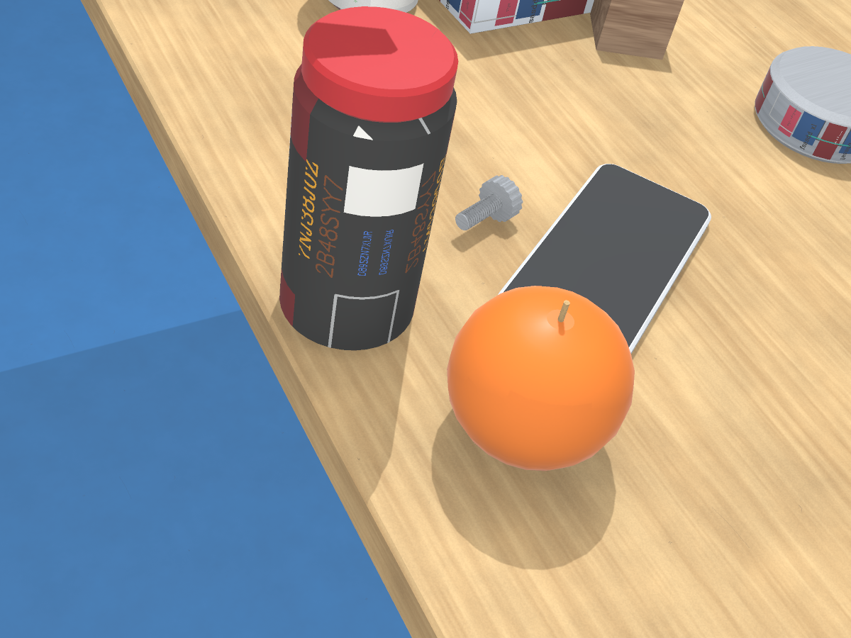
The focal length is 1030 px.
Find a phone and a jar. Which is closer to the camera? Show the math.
Phone: pixel (618, 247), depth ~ 55.0 cm
Jar: pixel (364, 173), depth ~ 39.9 cm
Comparison: 39.9 < 55.0
Closer: jar
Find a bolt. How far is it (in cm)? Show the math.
Pixel: (492, 203)
Opposite edges: (457, 224), (518, 187)
Span in the image = sqrt((518 - 457)**2 + (224 - 187)**2) = 71 px
Actual span ~ 3.9 cm
Depth = focal length * actual span / span in the image = 1030 * 3.9 / 71 = 56.6 cm
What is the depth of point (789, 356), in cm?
52.4
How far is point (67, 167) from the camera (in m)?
1.800
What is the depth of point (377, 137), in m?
0.388
